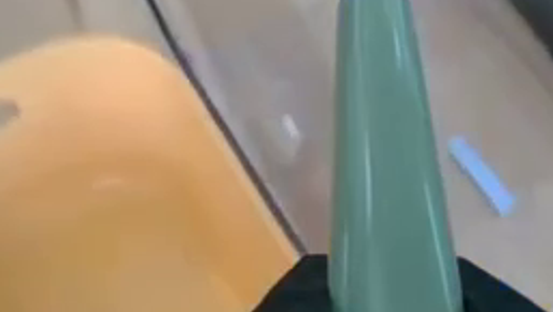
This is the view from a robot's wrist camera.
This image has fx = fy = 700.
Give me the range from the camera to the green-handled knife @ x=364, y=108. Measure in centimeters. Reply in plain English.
It's roughly 10.2 centimeters from the lens.
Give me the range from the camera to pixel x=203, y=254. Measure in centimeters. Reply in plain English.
It's roughly 27.1 centimeters from the lens.
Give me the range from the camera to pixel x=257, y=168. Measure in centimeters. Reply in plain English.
It's roughly 29.0 centimeters from the lens.
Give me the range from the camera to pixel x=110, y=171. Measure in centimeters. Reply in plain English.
It's roughly 27.0 centimeters from the lens.
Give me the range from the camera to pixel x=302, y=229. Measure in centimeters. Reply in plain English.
It's roughly 27.9 centimeters from the lens.
